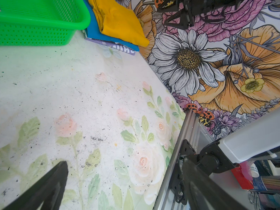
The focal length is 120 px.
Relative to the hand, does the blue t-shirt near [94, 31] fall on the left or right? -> Left.
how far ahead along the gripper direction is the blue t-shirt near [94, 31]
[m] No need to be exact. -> Roughly 0.38 m.
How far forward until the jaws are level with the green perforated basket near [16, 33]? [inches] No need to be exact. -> Roughly 8 in.
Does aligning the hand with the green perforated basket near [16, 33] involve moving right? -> No.
